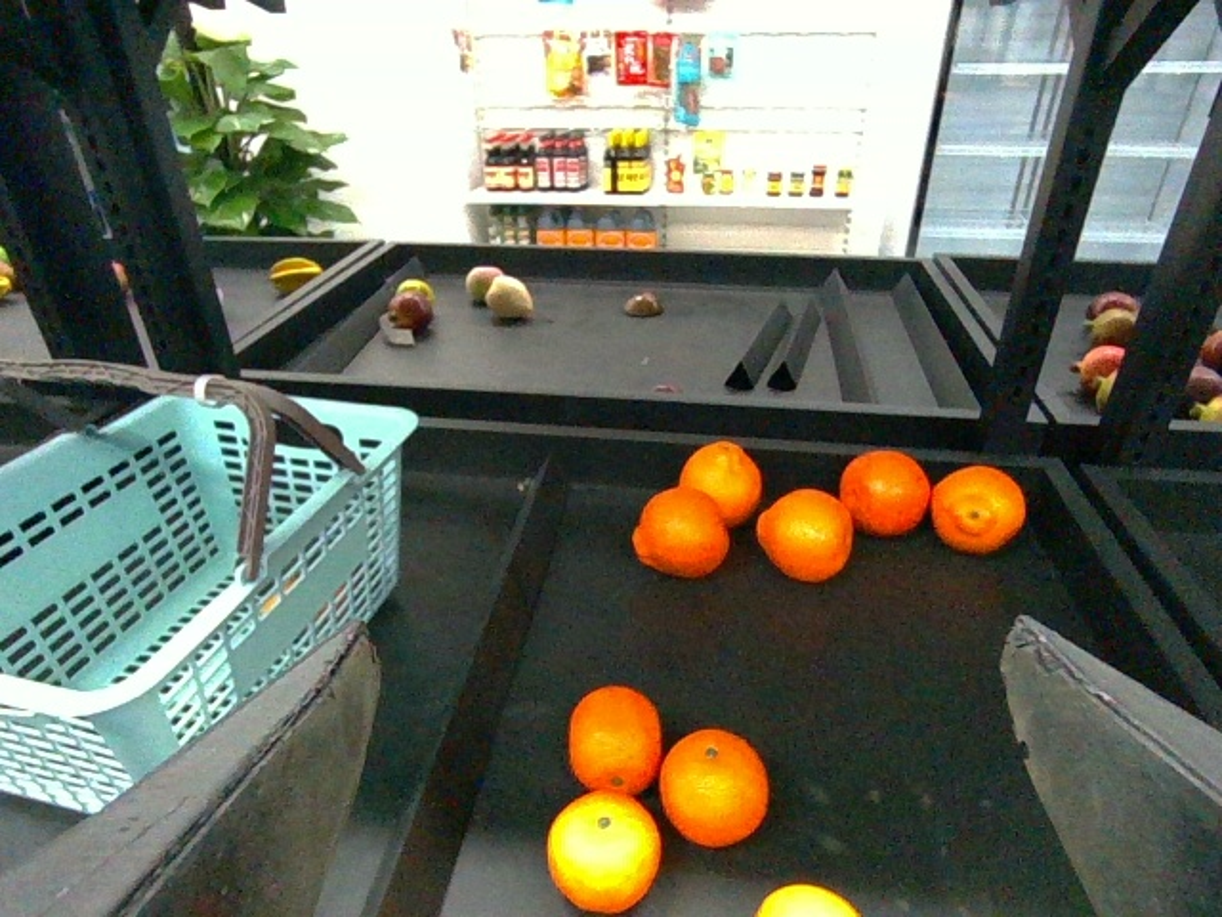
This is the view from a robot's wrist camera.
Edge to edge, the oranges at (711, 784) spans 7.9 cm.
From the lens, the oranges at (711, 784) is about 52.8 cm away.
